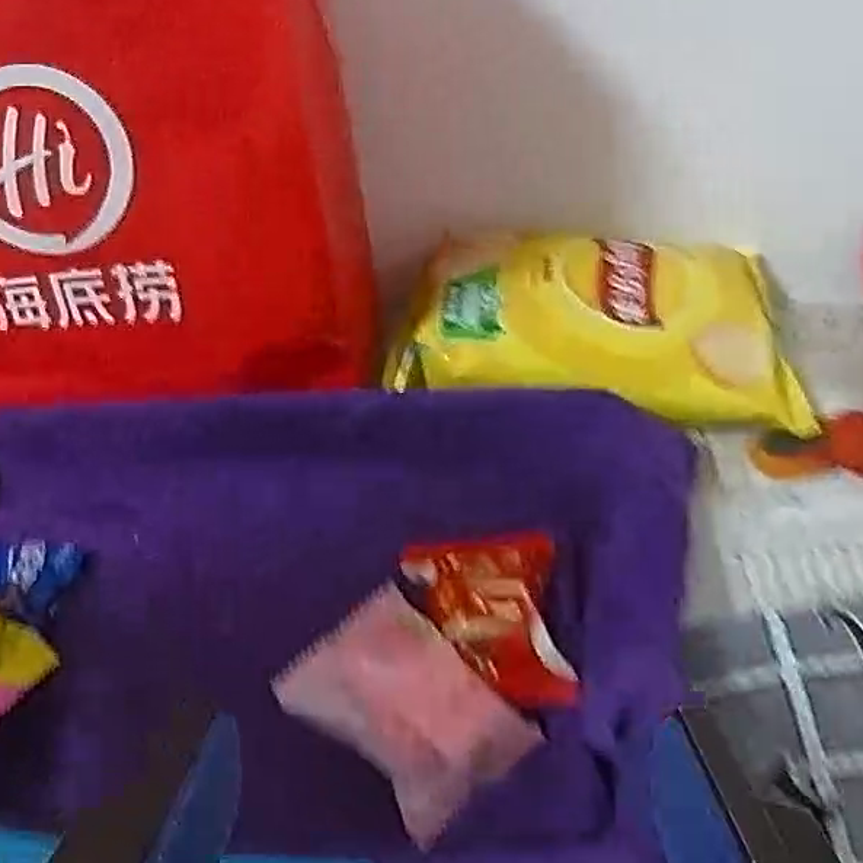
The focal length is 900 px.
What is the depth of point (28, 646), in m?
0.302
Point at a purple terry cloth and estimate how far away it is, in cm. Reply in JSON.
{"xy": [236, 524], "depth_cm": 36.5}
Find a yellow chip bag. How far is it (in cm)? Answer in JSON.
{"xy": [664, 328], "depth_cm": 38.9}
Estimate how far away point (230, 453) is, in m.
0.383
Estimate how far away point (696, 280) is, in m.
0.408
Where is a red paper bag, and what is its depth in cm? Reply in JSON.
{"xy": [58, 85], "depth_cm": 28.3}
